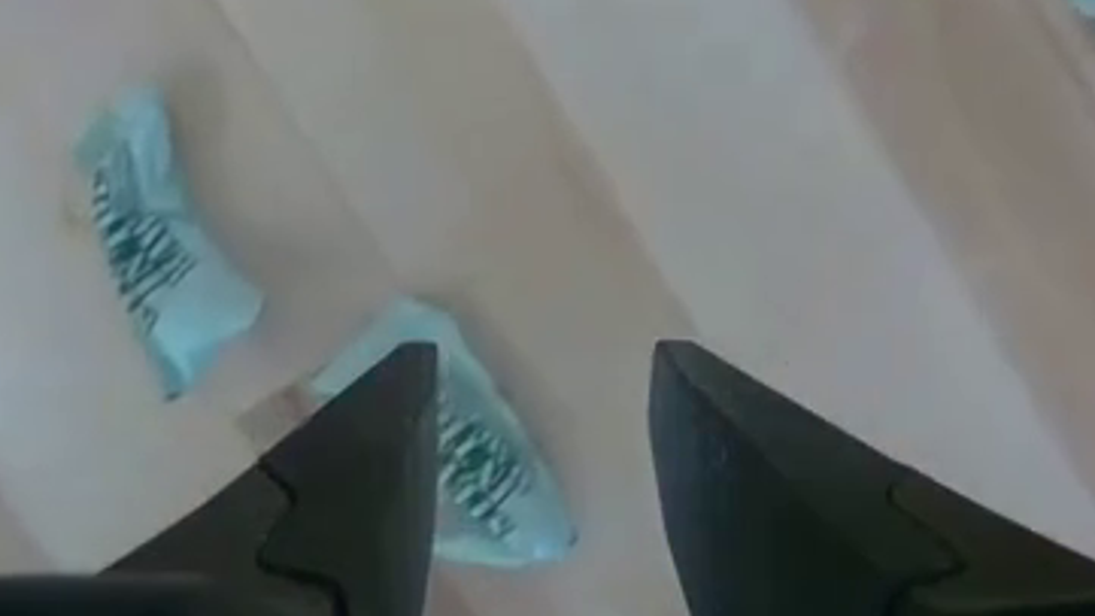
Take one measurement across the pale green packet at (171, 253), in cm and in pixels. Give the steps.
Real span ≈ 5.2 cm
Edge pixels: (107, 113), (217, 353)
Apparent span = √((217 − 107)² + (353 − 113)²) = 264 px
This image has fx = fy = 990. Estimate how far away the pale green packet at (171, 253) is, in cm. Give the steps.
Depth = focal length × real span ÷ apparent span = 990 × 5.2 ÷ 264 = 19.5 cm
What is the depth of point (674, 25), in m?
0.18
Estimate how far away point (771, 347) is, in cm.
18.2
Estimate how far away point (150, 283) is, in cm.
18.8
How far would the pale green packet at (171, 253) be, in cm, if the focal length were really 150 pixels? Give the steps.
Depth = focal length × real span ÷ apparent span = 150 × 5.2 ÷ 264 = 3.0 cm
